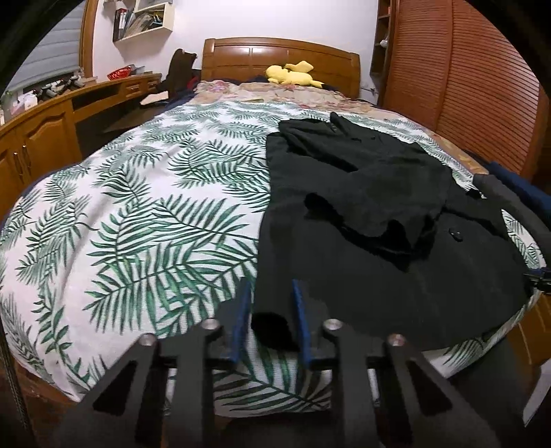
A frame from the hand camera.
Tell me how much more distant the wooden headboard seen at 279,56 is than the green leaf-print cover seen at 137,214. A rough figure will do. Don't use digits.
one hundred twenty centimetres
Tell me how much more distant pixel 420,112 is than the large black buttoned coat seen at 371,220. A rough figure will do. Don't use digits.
eighty-four centimetres
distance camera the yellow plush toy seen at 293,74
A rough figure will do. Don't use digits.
one hundred thirty-eight centimetres
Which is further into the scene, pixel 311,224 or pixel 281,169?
pixel 281,169
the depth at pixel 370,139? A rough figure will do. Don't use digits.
forty-seven centimetres
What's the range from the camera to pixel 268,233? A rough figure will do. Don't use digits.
sixteen centimetres
